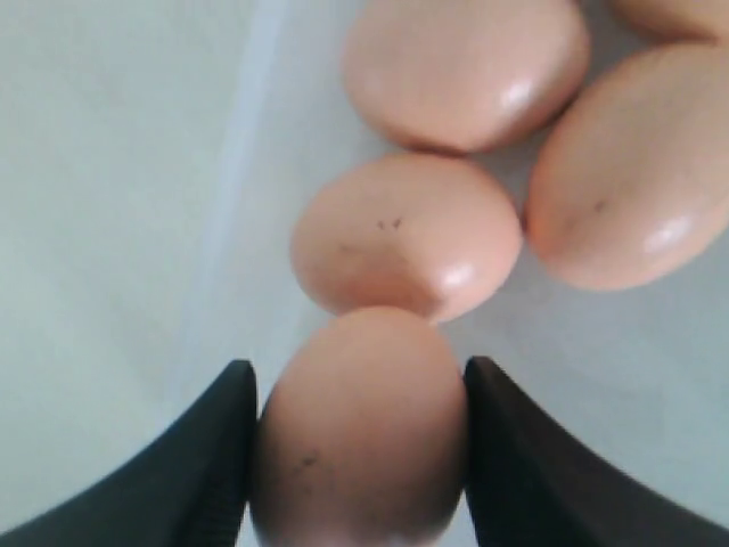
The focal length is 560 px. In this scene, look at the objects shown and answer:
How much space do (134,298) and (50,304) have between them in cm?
3.2

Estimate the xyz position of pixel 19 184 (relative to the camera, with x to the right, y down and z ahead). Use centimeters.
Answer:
(-12.0, -2.3, 19.9)

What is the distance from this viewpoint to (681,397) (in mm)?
157

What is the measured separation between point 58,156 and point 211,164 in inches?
2.22

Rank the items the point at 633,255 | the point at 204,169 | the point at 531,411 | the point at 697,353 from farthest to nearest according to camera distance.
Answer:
the point at 204,169, the point at 697,353, the point at 633,255, the point at 531,411

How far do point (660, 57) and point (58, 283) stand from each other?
19.2 cm

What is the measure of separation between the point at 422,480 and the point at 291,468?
0.021m

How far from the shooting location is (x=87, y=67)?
0.193 m

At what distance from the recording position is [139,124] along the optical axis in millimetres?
189

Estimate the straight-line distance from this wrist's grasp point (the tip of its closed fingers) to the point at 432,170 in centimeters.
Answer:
5.3

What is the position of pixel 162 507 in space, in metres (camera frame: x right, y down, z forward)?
(-0.024, 0.031, 0.069)

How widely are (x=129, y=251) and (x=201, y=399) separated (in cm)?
10.7

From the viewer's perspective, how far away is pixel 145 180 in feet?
0.621

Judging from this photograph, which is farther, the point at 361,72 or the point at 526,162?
the point at 526,162

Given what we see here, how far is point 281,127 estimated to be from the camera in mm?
179

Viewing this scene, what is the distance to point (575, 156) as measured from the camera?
118 mm

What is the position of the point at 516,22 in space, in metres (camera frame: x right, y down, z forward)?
(0.033, -0.050, 0.123)

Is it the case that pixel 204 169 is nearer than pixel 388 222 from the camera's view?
No

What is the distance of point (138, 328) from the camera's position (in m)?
0.190

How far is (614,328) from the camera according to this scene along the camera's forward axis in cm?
16.0

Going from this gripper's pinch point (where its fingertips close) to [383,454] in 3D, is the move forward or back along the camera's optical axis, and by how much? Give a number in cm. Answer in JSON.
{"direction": "back", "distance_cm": 3.1}

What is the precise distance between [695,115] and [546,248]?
40 mm

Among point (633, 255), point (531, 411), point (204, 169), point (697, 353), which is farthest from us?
point (204, 169)

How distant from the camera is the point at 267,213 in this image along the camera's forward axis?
0.594ft

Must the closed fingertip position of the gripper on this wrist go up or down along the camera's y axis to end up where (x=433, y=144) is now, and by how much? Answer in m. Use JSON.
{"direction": "up", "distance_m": 0.057}

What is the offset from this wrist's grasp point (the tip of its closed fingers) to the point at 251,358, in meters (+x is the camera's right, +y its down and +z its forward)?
(-0.036, 0.003, 0.062)
